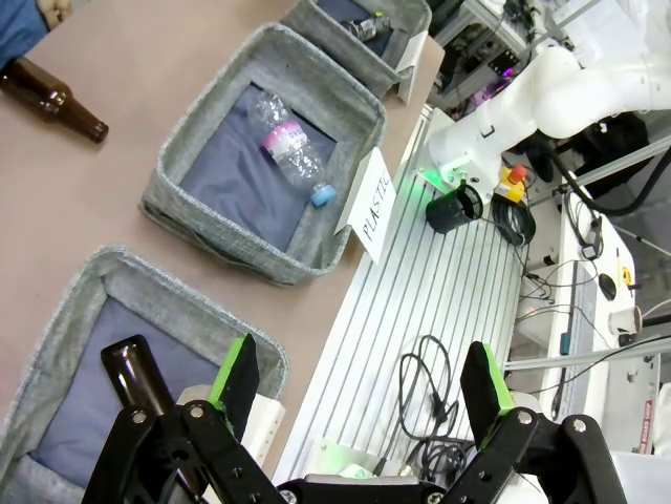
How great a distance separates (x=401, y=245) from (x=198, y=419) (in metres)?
0.70

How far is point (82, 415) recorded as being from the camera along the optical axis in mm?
326

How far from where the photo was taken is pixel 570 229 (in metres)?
0.93

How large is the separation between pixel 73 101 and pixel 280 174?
0.977 ft

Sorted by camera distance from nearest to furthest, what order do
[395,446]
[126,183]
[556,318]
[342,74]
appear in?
1. [126,183]
2. [342,74]
3. [395,446]
4. [556,318]

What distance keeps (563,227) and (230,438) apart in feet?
3.52

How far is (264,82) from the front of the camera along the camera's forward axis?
512mm

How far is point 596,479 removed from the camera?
6.7 centimetres

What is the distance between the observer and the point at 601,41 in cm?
148.2

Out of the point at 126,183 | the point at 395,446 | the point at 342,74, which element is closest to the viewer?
the point at 126,183

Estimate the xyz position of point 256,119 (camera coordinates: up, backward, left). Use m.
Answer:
(0.194, -0.502, 0.111)

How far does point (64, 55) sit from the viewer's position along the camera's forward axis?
1.285ft

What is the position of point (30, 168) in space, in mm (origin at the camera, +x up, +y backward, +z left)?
(110, -352, 375)

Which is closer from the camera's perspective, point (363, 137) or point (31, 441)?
point (31, 441)

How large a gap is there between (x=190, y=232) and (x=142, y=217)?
6.7cm

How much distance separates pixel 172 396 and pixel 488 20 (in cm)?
207.4

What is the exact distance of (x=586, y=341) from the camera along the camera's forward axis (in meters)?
0.82

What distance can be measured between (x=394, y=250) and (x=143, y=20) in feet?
2.06

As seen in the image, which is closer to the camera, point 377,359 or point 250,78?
point 250,78

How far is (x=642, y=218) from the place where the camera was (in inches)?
84.29

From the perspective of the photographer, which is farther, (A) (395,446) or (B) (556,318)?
(B) (556,318)

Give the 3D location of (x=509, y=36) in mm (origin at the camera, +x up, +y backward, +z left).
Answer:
(1173, -1632, -922)

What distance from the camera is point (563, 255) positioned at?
0.88m
